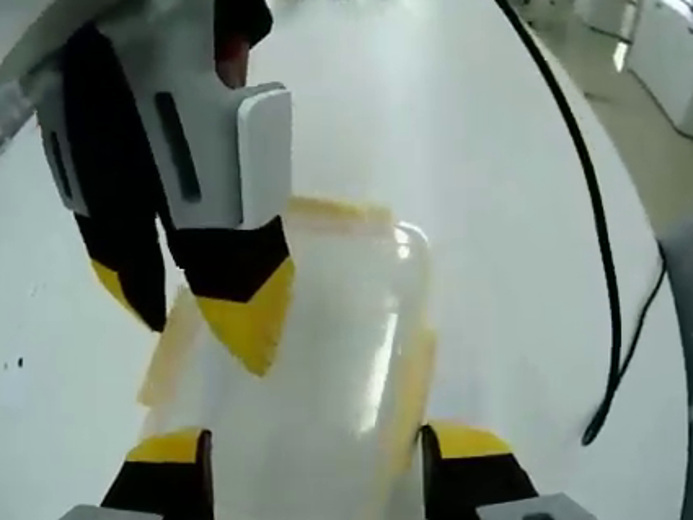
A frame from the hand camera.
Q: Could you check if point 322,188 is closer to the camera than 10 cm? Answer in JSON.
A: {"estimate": false}
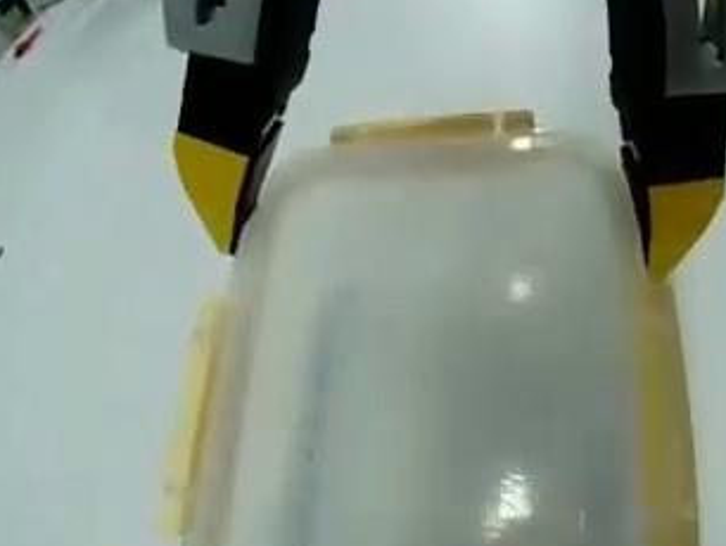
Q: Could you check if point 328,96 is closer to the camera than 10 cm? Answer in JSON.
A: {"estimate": false}
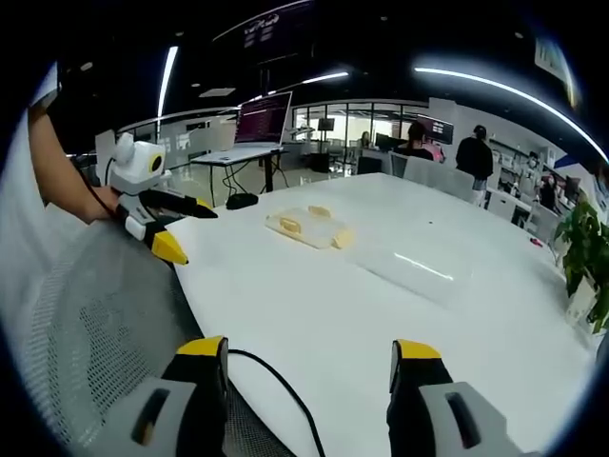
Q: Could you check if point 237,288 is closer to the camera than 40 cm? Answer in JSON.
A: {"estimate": true}
